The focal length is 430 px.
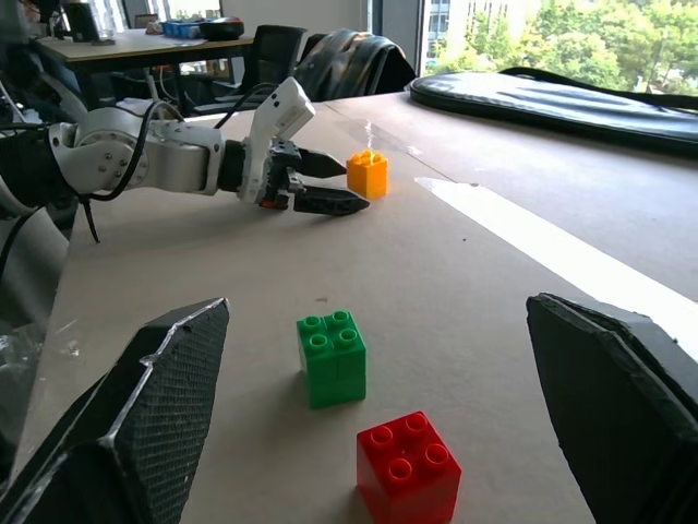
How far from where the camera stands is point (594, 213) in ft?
1.264

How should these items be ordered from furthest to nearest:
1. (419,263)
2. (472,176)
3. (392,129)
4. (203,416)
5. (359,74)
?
(359,74) > (392,129) > (472,176) > (419,263) > (203,416)

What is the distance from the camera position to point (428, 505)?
163mm

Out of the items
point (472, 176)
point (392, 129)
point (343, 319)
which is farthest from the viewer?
point (392, 129)

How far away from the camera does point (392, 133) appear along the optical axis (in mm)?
614

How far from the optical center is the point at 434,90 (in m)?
0.733

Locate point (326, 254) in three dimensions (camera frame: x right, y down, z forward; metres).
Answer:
(-0.012, -0.006, 0.355)

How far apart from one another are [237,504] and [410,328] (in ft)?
0.464

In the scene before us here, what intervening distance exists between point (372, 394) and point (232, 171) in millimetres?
244

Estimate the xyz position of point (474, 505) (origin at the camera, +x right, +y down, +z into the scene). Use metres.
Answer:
(0.057, 0.104, 0.182)

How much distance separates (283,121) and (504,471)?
1.008 ft

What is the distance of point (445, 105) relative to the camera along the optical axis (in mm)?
713

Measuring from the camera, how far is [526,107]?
0.622m

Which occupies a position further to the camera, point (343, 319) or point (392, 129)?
point (392, 129)

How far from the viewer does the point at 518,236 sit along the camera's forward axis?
0.360 metres

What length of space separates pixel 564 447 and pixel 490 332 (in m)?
0.191

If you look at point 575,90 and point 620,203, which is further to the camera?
point 575,90

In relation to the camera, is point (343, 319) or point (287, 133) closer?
point (343, 319)

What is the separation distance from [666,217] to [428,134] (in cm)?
31.4

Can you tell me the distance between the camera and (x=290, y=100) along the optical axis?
367 mm

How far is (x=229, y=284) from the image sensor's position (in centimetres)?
32.7

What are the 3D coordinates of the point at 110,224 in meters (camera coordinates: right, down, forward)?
(-0.222, -0.036, 0.412)

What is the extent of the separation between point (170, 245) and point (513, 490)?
317 millimetres
